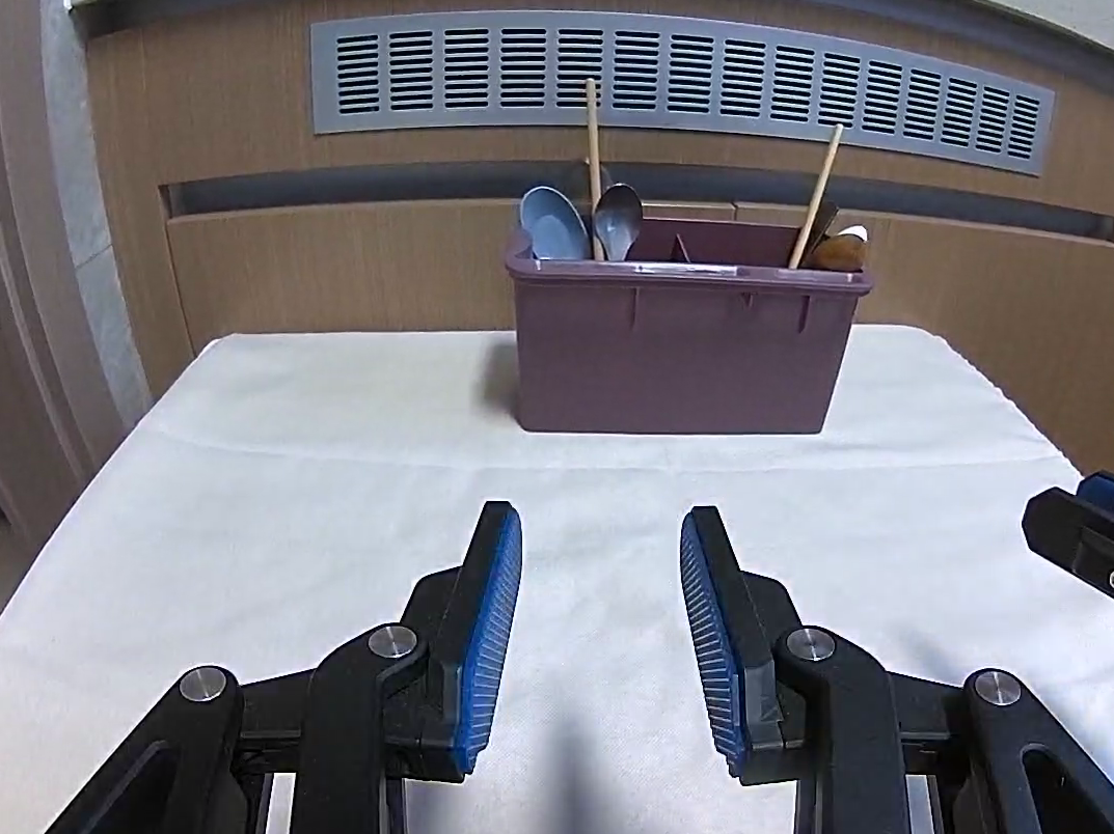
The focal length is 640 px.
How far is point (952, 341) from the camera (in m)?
0.515
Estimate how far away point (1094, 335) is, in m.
0.527
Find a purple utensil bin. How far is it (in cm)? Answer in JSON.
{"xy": [717, 344], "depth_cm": 32.6}
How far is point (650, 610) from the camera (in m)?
0.244
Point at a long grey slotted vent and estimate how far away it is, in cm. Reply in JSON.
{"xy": [464, 67], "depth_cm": 38.2}
